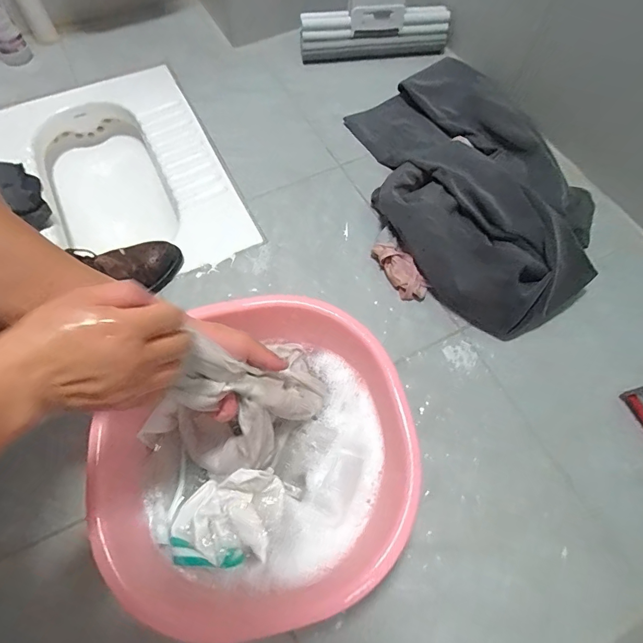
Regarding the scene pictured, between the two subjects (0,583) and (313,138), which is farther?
(313,138)

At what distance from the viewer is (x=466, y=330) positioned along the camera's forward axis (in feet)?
2.074

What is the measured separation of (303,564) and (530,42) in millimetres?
932

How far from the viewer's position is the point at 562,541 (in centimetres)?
49.7

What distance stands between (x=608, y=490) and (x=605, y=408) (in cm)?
11.1

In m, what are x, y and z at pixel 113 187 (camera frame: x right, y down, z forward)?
(-0.472, -0.305, 0.913)

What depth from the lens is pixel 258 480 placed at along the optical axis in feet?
1.496

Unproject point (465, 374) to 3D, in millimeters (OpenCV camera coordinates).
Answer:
(216, 79, 602)

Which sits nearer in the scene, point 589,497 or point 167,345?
point 167,345

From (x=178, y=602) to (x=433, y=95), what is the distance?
0.945 meters

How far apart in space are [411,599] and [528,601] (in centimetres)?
13.5

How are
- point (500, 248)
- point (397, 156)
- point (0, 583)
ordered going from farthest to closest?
point (397, 156), point (500, 248), point (0, 583)

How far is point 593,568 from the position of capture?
478 millimetres

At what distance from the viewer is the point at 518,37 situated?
76.8cm

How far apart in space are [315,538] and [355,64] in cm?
99.1

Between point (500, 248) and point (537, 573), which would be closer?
point (537, 573)

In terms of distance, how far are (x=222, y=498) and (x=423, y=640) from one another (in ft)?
0.923

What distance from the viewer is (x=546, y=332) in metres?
0.621

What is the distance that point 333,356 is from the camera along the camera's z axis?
535mm

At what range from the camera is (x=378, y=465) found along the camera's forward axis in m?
0.475

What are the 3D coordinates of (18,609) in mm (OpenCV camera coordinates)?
(-352, 334, 466)

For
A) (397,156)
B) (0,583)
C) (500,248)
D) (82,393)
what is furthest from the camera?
(397,156)

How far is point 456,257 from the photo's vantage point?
60.9cm
